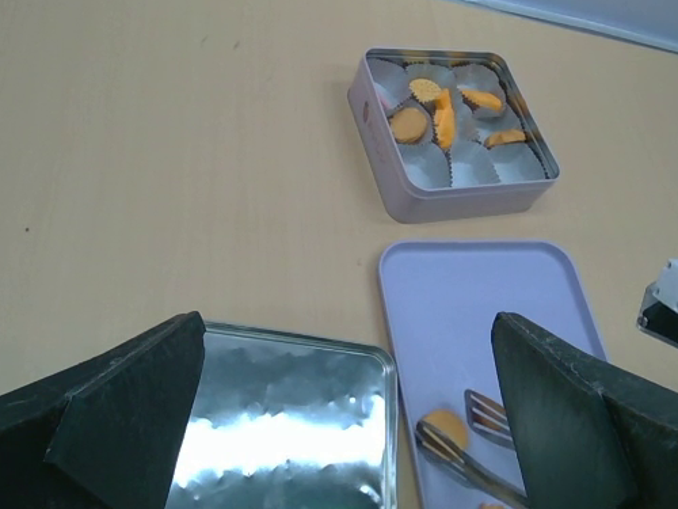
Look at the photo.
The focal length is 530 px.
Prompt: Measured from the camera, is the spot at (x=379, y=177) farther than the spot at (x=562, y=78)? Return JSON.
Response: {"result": false}

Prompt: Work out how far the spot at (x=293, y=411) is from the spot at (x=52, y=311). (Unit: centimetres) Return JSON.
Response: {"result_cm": 19.5}

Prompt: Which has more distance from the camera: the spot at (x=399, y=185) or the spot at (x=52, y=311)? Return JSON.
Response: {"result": "spot at (x=399, y=185)"}

